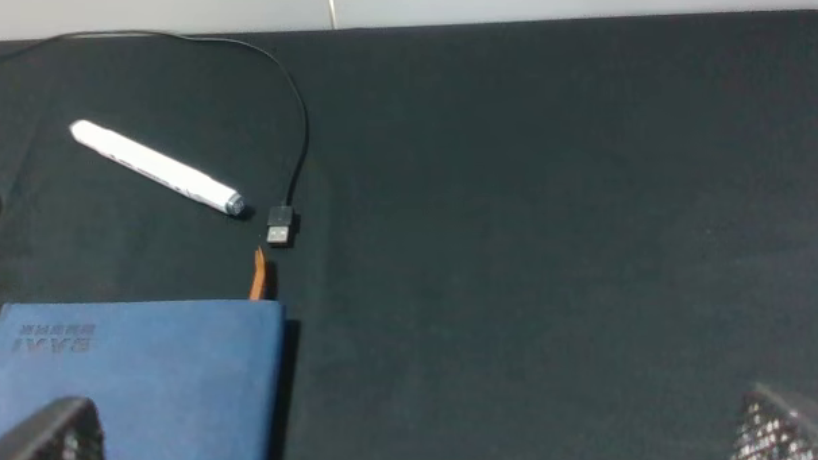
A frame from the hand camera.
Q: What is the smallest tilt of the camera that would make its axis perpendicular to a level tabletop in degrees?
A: 43
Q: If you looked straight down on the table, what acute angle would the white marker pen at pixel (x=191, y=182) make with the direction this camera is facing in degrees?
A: 53
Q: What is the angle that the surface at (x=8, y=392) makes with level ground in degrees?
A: 1
